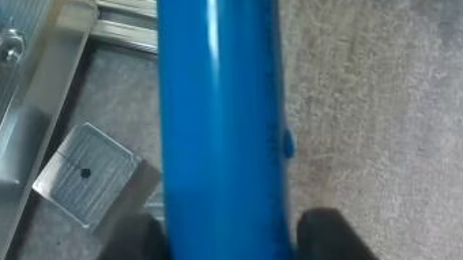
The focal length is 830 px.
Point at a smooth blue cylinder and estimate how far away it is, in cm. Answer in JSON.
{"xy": [219, 46], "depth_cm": 10.0}
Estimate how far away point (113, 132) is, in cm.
41.3
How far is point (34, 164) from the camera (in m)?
0.390
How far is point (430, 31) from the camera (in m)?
0.379
